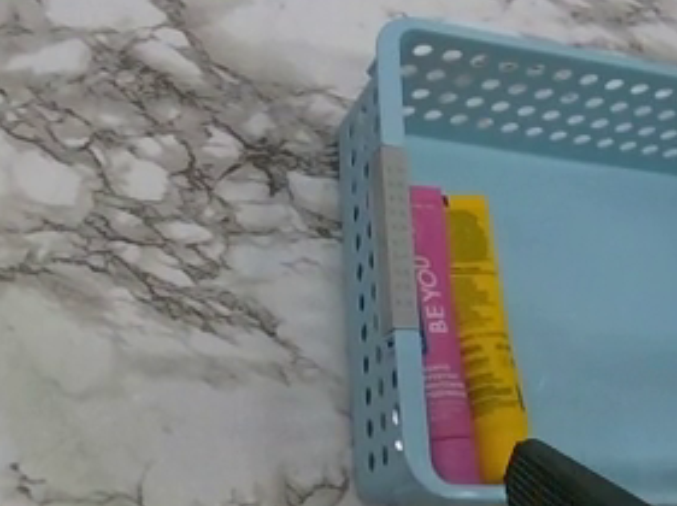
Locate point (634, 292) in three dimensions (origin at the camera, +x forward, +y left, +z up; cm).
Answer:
(52.7, -16.0, -2.3)

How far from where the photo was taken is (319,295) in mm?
455

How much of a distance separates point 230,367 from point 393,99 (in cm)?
13.7

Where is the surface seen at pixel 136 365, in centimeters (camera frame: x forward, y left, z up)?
(40.7, 8.9, -4.9)

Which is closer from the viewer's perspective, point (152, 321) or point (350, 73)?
point (152, 321)

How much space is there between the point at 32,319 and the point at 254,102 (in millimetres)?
160

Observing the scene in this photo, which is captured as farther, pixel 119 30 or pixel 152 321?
pixel 119 30

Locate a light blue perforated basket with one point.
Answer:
(367, 307)

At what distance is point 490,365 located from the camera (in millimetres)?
442

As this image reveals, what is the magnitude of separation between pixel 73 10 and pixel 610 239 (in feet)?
1.010

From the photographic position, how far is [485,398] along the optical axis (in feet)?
1.426

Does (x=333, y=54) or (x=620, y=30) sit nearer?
(x=333, y=54)

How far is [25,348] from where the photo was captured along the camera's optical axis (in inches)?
15.42

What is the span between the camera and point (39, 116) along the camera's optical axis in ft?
1.426

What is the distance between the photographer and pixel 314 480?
41.9cm

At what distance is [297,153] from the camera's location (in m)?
0.481

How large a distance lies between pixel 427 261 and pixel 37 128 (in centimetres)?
19.1

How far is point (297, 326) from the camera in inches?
17.50
